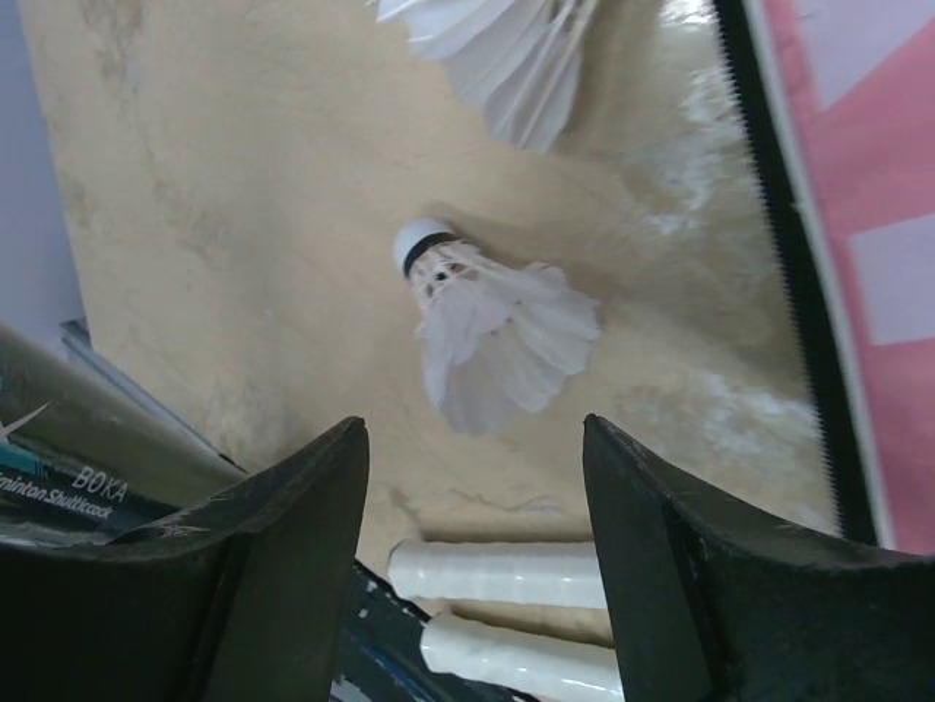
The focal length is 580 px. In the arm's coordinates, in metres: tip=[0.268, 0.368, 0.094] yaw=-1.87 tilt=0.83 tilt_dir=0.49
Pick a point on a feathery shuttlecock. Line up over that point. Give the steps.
Feathery shuttlecock: pixel (512, 51)
Where the gripper would land: (610, 353)
Offset right in the image ≈ -0.010 m
Offset up in the image ≈ 0.092 m
Image right, in the arm's axes = (cos(yaw), sin(yaw)) = (cos(-1.87), sin(-1.87)) = (-0.295, -0.956)
Image up, in the arm's axes = (-sin(yaw), cos(yaw)) = (0.956, -0.295)
Move = offset right × image right + offset up × image up = -0.010 × (-0.295, -0.956) + 0.092 × (0.956, -0.295) = (0.091, -0.018) m
New position = tip + move = (0.268, 0.368) + (0.091, -0.018) = (0.359, 0.350) m
Length of the move = √(0.091² + (-0.018)²) = 0.093 m
Lined up to begin with (within 0.02 m)? 0.093 ≥ 0.02, so no
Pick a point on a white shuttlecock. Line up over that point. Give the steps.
White shuttlecock: pixel (514, 340)
Where the gripper would land: (610, 353)
Offset right in the image ≈ -0.038 m
Offset up in the image ≈ -0.001 m
Image right, in the arm's axes = (cos(yaw), sin(yaw)) = (cos(-1.87), sin(-1.87)) = (-0.295, -0.956)
Image up, in the arm's axes = (-sin(yaw), cos(yaw)) = (0.956, -0.295)
Move = offset right × image right + offset up × image up = -0.038 × (-0.295, -0.956) + (-0.001) × (0.956, -0.295) = (0.010, 0.037) m
New position = tip + move = (0.268, 0.368) + (0.010, 0.037) = (0.278, 0.405) m
Length of the move = √(0.010² + 0.037²) = 0.038 m
Lined up to begin with (within 0.02 m)? 0.038 ≥ 0.02, so no
